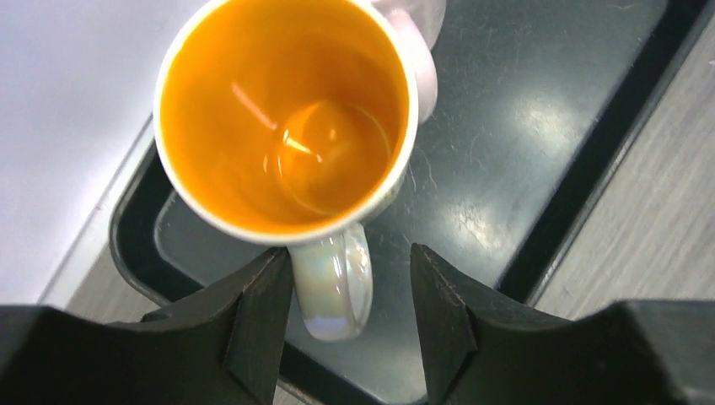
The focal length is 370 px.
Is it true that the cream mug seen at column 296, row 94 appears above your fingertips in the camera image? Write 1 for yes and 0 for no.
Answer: 1.
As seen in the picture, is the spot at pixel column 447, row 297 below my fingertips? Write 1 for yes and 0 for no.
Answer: 1.
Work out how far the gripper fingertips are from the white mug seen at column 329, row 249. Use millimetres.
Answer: Around 12 millimetres to the white mug seen at column 329, row 249.
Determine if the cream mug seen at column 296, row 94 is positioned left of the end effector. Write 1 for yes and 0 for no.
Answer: 1
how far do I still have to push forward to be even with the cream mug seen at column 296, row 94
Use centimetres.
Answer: About 5.7 centimetres, forward only.
